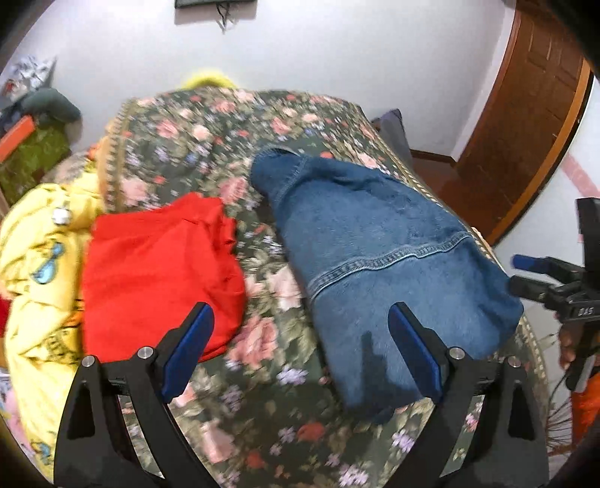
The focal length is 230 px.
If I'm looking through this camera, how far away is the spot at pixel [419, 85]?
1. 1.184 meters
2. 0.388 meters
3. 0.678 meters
1
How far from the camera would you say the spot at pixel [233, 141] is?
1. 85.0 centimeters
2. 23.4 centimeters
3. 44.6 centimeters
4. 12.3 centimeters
3
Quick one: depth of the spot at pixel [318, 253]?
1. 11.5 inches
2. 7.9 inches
2
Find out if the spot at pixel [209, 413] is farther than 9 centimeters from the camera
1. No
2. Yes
2
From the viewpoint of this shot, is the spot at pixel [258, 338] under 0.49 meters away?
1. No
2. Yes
2
